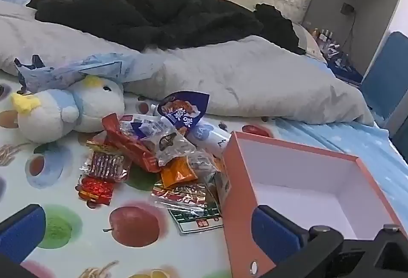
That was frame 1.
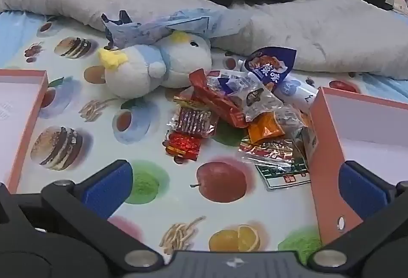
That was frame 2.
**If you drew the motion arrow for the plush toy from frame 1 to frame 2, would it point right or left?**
Right.

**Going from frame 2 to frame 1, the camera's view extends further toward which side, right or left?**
Right.

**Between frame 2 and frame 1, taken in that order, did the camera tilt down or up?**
Up.

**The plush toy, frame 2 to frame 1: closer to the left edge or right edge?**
Left edge.

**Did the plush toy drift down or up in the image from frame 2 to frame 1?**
Down.

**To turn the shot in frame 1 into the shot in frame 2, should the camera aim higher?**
No.

